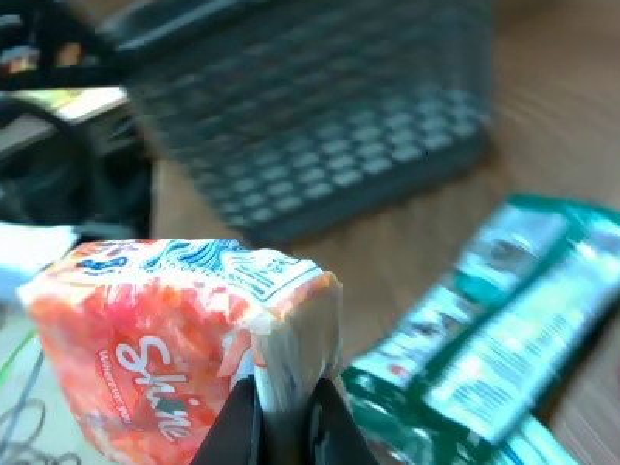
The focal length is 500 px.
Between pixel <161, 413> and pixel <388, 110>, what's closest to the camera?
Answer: pixel <161, 413>
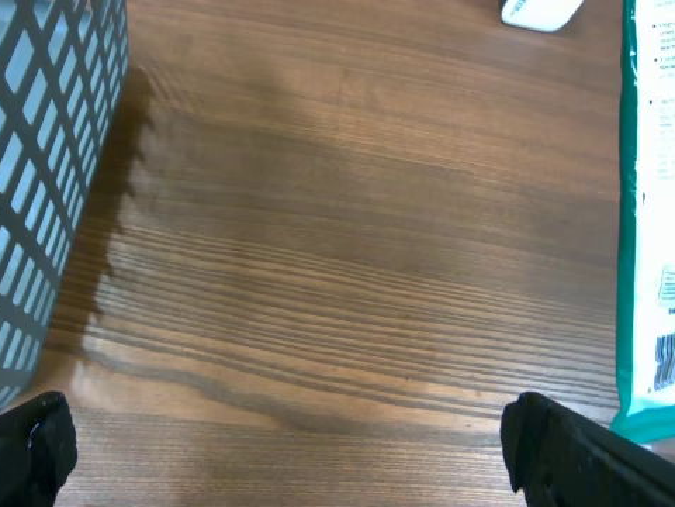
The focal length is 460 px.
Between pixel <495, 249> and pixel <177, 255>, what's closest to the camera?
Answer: pixel <177, 255>
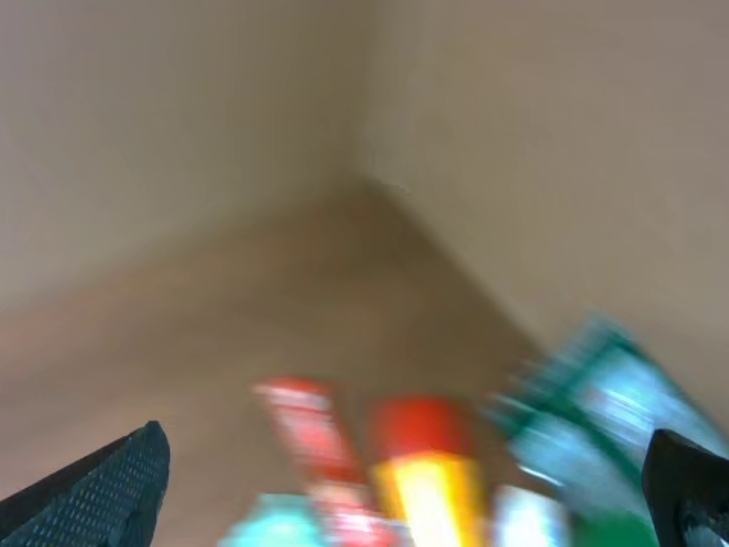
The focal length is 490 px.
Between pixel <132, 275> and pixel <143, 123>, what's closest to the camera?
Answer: pixel <143, 123>
